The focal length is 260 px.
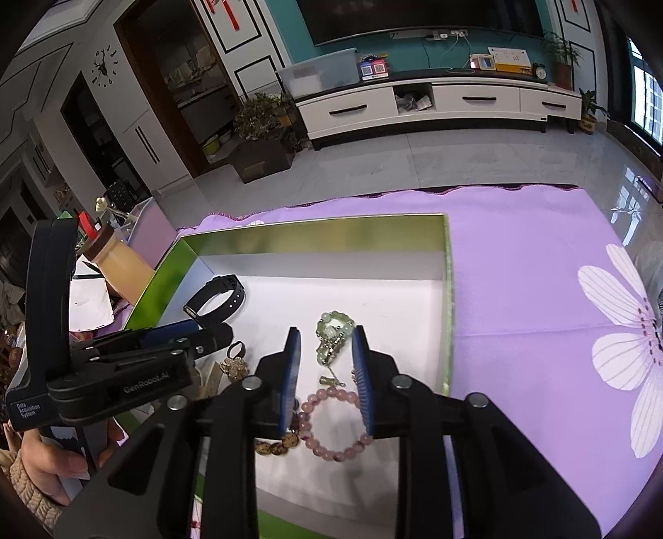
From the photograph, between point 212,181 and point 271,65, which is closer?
point 271,65

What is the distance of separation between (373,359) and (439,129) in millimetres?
1729

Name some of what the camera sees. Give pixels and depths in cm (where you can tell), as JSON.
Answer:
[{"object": "purple flowered cloth", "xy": [538, 265], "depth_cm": 18.1}, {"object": "pink bead bracelet", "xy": [331, 427]}]

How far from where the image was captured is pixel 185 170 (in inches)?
88.60

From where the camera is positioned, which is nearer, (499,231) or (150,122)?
(499,231)

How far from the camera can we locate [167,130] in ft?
6.168

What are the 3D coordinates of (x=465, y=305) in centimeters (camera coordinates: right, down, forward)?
(11.3, 3.0, 18.7)

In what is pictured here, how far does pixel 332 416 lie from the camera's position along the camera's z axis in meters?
0.163

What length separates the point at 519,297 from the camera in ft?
0.562

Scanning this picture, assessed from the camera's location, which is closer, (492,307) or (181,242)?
(492,307)

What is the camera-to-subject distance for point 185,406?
62 millimetres

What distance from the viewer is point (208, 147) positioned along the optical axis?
2.597m

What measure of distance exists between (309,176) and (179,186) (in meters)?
1.854

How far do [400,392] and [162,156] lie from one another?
298.8 cm

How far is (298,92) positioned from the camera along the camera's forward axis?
1.310m

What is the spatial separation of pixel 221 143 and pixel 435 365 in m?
3.518

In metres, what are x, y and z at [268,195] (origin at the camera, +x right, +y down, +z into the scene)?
(-0.347, -0.435, 1.417)

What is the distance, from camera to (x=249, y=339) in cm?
23.1
